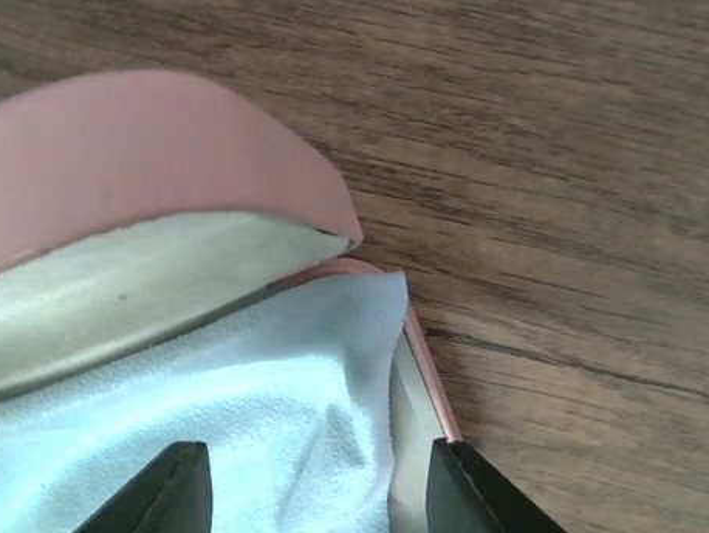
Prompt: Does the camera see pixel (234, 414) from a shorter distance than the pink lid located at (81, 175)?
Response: No.

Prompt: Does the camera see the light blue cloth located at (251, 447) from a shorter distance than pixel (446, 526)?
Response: No.

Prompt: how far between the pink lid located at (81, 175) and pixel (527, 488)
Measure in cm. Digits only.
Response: 11.9

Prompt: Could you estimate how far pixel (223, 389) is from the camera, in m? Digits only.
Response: 0.121

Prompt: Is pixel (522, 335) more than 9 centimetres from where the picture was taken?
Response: Yes.

